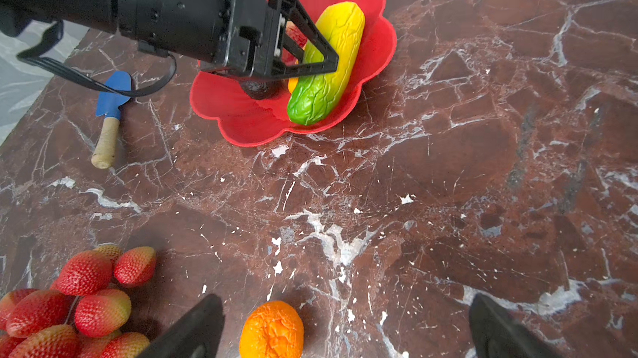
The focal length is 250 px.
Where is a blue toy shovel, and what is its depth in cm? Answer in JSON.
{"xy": [119, 81], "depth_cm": 43.2}
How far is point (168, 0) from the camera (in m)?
0.16
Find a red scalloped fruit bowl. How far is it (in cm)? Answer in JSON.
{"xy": [254, 121], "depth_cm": 30.6}
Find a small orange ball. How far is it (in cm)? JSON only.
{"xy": [272, 334], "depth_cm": 19.7}
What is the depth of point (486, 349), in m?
0.08
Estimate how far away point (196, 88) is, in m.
0.31
